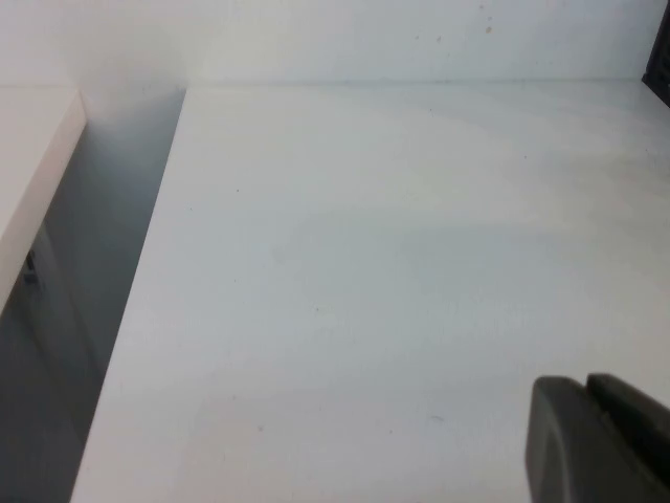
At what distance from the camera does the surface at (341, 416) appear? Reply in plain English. About 30.3 cm.
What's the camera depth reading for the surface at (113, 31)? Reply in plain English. I'd say 53.8 cm.
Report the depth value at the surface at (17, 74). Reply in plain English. I'd say 55.3 cm.
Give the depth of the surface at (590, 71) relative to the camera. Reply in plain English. 59.5 cm.
